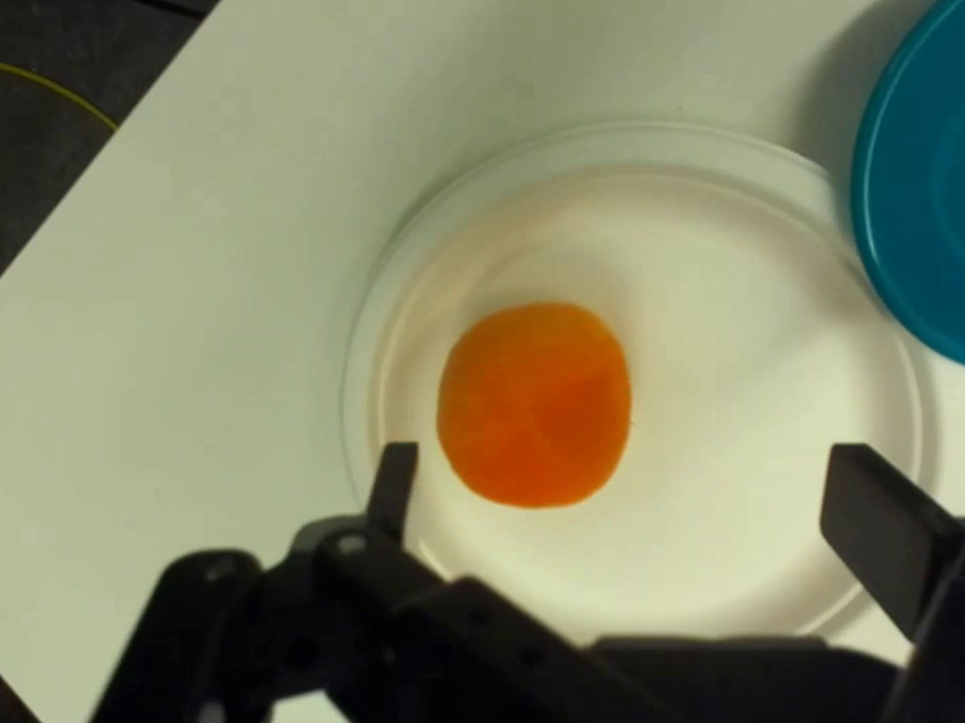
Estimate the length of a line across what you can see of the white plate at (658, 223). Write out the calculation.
True size ≈ 17.2 cm
Opposite edges: (344, 392), (963, 370)
Size in the image = √((963 − 344)² + (392 − 370)²) = 619 px
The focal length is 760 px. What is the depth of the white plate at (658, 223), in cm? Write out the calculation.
Distance = focal length × true size ÷ size in the image = 760 × 17.2 ÷ 619 = 21.1 cm
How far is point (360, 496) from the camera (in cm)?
25.3
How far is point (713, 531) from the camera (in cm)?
23.4
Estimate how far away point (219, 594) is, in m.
0.10
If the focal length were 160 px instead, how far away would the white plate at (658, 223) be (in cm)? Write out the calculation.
Distance = focal length × true size ÷ size in the image = 160 × 17.2 ÷ 619 = 4.4 cm
